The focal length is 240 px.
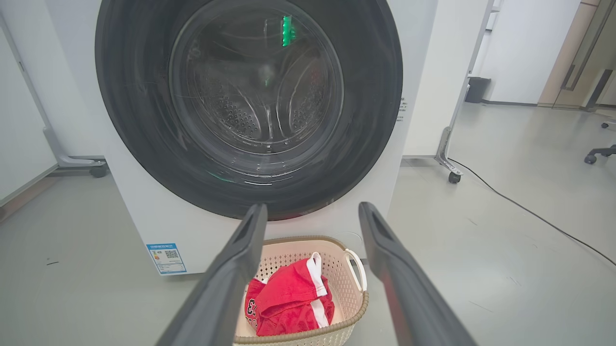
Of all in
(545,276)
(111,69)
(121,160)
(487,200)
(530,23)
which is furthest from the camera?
(530,23)

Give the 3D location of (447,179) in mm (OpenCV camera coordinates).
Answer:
(711, -21, 1210)

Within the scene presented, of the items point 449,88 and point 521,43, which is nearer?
point 449,88

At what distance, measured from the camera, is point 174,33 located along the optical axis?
0.35 metres

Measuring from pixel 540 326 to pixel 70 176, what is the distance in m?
1.65

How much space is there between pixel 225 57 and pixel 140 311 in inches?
21.85

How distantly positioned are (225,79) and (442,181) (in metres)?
1.12

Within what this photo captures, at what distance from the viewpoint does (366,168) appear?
0.47m

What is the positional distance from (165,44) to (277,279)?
0.45m

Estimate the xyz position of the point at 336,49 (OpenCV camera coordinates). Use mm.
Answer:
(44, -226, 392)

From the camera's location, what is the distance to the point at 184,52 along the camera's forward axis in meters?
0.38

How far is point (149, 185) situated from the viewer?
1.566 feet

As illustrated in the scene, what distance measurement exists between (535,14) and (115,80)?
3406 millimetres

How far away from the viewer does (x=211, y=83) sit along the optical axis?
0.43m

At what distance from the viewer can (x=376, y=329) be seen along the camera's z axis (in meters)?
0.52

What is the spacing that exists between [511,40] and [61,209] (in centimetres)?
355.9

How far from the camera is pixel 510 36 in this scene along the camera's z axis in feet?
7.32

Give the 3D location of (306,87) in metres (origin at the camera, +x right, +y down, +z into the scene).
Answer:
(-0.007, -0.187, 0.455)

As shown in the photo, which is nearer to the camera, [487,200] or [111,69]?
[111,69]

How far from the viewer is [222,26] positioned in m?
0.38

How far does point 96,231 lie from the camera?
2.211 ft

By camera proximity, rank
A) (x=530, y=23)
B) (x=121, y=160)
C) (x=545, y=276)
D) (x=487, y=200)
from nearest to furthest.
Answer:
(x=121, y=160) → (x=545, y=276) → (x=487, y=200) → (x=530, y=23)

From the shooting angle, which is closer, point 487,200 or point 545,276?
point 545,276
